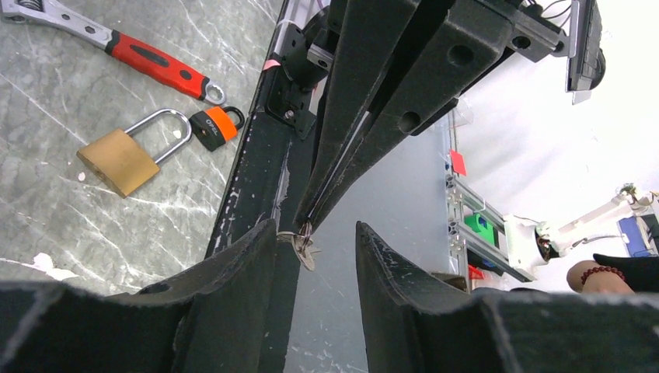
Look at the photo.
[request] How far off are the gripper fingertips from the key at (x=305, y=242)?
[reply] 0.021 m
